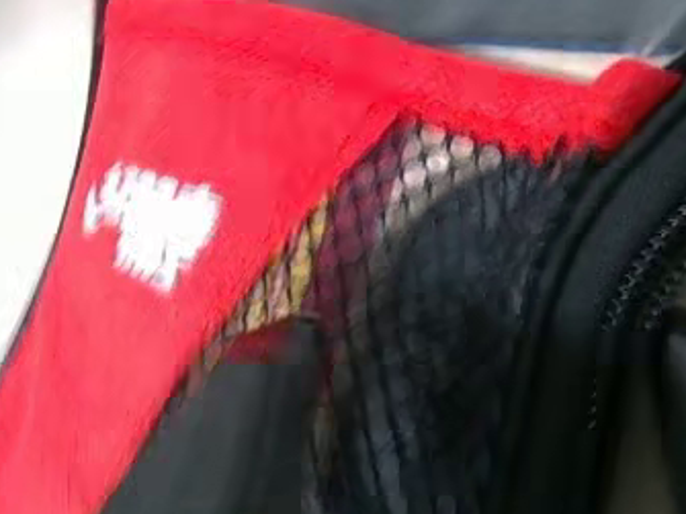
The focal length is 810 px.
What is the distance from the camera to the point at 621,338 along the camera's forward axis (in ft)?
0.281

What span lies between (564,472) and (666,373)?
0.016 metres

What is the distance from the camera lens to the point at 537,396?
8.6 cm

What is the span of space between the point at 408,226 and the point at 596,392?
3.0cm

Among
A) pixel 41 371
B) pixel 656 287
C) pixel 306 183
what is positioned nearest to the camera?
pixel 656 287

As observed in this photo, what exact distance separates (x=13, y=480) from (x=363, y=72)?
9.9cm

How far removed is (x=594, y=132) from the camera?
8.6 centimetres

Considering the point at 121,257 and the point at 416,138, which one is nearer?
the point at 416,138

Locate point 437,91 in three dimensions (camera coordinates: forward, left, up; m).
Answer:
(0.104, -0.012, 0.021)

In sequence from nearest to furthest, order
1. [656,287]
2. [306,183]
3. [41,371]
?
1. [656,287]
2. [306,183]
3. [41,371]

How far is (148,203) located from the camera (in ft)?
0.442

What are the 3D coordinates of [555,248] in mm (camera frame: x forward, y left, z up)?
(86, -23, 1)

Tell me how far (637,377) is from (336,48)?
0.201 feet

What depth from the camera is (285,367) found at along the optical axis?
0.087 metres

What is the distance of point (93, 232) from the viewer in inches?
5.75

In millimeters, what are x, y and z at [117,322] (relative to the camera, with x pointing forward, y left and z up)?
(135, 37, -11)

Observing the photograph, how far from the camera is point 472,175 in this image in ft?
0.317

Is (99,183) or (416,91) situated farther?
(99,183)

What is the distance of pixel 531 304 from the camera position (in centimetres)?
8.7

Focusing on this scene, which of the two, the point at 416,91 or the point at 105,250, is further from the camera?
the point at 105,250

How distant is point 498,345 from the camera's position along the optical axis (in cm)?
8.9
